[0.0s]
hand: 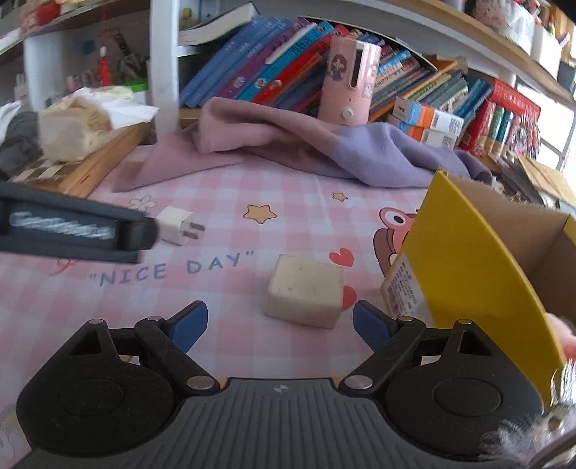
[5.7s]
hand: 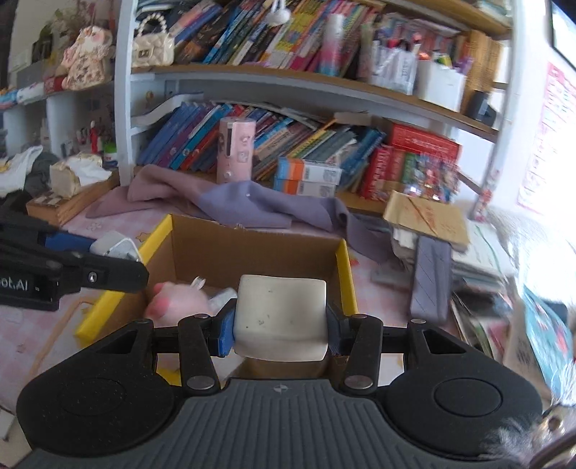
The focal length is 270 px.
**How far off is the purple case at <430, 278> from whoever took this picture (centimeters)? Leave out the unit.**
40.1

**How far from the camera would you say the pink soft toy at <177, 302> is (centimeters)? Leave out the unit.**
24.1

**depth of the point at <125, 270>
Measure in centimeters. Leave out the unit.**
11.2

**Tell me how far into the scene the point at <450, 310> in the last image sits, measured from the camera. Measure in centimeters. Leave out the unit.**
39.6

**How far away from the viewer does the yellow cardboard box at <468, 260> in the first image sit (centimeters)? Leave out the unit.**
11.9

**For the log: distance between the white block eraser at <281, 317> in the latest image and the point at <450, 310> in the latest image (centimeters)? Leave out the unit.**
41.8

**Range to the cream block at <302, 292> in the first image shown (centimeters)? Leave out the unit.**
18.4

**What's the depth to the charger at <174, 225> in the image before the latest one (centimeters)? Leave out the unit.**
23.1

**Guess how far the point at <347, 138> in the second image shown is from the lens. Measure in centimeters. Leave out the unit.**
61.5

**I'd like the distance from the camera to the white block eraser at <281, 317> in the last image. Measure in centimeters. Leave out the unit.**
12.1

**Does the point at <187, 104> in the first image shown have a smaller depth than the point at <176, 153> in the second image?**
Yes.

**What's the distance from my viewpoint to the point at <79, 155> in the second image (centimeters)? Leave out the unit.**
50.7

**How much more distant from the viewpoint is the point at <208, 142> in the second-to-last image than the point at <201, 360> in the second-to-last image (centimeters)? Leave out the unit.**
14.6

